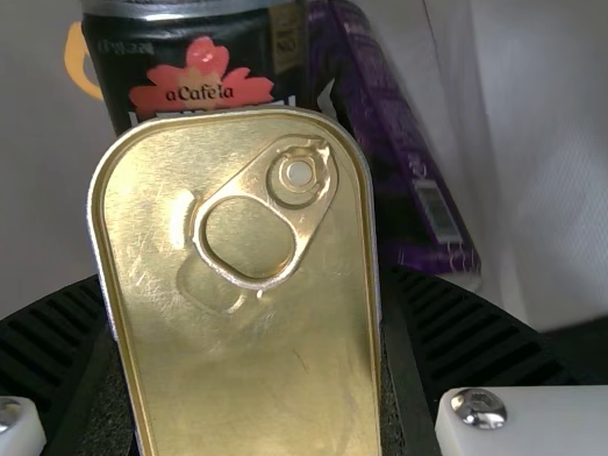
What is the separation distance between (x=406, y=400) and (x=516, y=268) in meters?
0.193

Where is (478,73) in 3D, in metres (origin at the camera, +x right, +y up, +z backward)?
(0.107, 0.094, -0.283)

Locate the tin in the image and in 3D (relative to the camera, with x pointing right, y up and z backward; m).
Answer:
(272,389), at (-0.007, -0.033, -0.093)

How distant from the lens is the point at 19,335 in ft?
0.274

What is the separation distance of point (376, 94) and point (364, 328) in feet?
0.437

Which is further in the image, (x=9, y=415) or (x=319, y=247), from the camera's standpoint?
(x=319, y=247)

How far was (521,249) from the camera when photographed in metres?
0.244

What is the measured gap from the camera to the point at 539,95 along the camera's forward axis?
27.9cm

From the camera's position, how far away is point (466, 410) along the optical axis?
2.42 inches

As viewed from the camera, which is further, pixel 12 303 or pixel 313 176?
pixel 12 303

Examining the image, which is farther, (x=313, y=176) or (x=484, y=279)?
(x=484, y=279)

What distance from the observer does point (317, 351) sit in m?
0.094

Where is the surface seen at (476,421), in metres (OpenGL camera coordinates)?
(0.023, -0.026, -0.060)

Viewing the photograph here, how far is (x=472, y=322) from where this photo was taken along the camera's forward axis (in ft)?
0.287

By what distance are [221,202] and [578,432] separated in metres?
0.067

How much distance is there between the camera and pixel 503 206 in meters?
0.253

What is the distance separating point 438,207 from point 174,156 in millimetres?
116

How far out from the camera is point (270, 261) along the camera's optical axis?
0.297 feet
